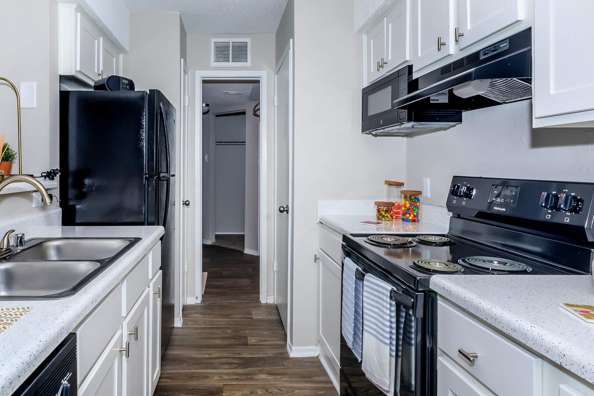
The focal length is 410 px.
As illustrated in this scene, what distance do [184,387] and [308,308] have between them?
927 millimetres

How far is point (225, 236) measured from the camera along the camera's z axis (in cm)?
769

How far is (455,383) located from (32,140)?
228 cm

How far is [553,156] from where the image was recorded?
4.91 ft

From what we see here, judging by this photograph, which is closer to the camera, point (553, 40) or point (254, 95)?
point (553, 40)

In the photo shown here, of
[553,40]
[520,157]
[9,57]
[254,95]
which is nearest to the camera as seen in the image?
[553,40]

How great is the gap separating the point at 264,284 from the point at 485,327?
3028mm

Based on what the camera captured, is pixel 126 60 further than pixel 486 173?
Yes

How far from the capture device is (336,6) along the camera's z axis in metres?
2.75

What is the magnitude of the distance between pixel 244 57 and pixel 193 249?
1.81m

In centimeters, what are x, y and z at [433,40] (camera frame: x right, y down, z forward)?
(60, -69, 183)

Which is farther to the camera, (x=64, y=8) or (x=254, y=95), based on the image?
(x=254, y=95)

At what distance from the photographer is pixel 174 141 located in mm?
3014

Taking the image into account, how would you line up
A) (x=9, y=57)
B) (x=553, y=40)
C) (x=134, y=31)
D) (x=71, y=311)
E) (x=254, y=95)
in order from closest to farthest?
(x=71, y=311) < (x=553, y=40) < (x=9, y=57) < (x=134, y=31) < (x=254, y=95)

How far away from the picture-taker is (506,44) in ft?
4.36

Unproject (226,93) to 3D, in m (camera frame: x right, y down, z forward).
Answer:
(-0.98, -1.45, 5.69)

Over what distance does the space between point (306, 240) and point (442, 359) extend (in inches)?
65.4

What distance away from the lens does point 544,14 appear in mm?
1146

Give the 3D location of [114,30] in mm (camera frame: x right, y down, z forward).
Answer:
(-1266, -1165, 2846)

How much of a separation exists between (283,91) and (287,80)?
0.79 feet

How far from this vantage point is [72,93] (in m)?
2.36

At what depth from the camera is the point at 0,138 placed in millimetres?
2058

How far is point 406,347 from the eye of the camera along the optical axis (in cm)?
127
